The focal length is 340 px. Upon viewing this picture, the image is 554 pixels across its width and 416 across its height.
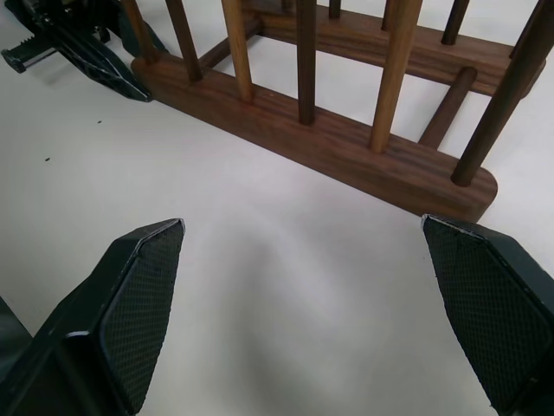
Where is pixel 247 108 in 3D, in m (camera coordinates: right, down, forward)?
(-0.014, -0.053, 0.181)

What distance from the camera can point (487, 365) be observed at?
71 mm

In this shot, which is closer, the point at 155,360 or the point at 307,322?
the point at 155,360

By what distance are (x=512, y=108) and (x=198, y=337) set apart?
13.8cm

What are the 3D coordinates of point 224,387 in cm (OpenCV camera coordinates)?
(-1.7, 6.5, 12.3)

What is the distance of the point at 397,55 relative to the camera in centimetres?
12.0

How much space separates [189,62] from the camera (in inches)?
7.49

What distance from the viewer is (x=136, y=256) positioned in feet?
0.230

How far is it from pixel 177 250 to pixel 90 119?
6.82 inches

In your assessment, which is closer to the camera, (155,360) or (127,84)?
(155,360)

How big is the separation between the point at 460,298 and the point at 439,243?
1.6cm

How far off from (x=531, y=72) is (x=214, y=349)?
5.51 inches

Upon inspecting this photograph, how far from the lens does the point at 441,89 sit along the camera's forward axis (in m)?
0.204

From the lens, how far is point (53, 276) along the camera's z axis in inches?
6.25

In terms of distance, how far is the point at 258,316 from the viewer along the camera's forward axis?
0.446ft

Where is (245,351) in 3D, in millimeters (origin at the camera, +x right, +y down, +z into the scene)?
(-10, 55, 129)

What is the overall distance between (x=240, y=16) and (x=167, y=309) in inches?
5.17

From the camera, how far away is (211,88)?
7.62 inches

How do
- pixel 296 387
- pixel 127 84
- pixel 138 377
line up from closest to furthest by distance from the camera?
1. pixel 138 377
2. pixel 296 387
3. pixel 127 84

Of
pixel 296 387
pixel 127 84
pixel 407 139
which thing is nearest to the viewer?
pixel 296 387

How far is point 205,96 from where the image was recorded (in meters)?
0.192

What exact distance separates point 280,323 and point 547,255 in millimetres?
109

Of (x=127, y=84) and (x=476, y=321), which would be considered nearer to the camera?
(x=476, y=321)
